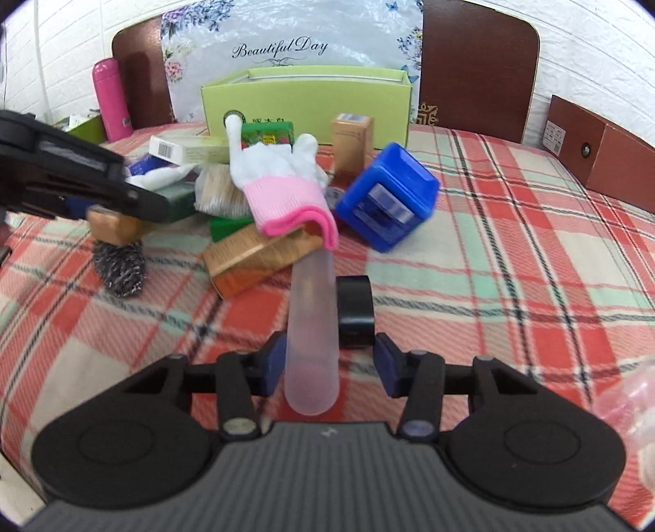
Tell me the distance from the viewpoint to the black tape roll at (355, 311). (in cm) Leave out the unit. 14.5
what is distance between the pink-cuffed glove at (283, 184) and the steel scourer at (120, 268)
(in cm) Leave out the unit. 12.9
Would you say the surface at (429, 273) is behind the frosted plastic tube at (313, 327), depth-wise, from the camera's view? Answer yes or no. Yes
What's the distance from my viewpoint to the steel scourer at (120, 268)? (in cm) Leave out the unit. 17.5
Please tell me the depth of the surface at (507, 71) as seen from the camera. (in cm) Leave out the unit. 36.7
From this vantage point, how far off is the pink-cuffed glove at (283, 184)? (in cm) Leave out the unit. 19.8
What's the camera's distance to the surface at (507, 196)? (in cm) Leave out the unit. 29.8
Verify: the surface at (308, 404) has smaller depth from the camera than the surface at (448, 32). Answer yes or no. Yes
